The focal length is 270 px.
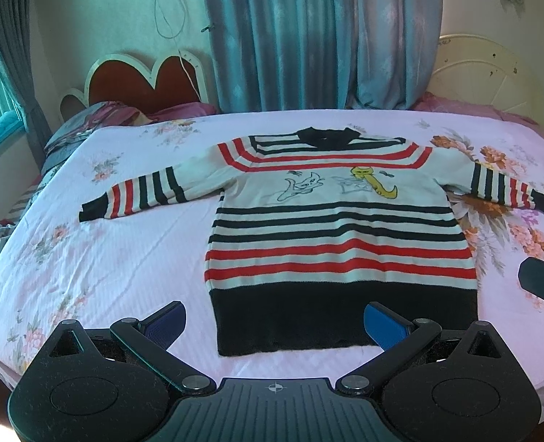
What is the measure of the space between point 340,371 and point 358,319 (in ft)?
0.23

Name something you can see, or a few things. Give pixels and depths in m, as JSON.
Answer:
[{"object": "small striped sweater", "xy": [333, 234], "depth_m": 0.411}, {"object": "heart-shaped red headboard", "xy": [144, 82], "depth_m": 1.670}, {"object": "pink floral sheet", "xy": [94, 263], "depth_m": 0.425}]

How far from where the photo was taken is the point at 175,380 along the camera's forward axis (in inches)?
2.39

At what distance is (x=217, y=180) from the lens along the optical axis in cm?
54.1

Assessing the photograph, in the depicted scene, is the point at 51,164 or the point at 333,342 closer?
the point at 333,342

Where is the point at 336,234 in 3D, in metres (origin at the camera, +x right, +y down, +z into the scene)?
(0.099, 0.021, 0.410)

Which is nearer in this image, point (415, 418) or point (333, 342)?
point (415, 418)

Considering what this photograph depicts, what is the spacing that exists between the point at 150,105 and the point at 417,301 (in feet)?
6.86

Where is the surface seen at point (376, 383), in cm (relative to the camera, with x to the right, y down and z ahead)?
(2.8, 4.3, 5.9)

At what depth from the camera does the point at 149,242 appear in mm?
449

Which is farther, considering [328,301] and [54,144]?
[54,144]

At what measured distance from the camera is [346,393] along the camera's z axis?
57mm

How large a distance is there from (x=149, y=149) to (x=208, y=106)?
1.22 metres

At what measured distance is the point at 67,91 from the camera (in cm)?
165.9

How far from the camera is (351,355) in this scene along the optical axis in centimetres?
27.5

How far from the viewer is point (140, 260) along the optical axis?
0.42 meters

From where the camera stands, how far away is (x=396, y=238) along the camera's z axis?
39.4 cm

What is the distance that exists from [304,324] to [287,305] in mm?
35
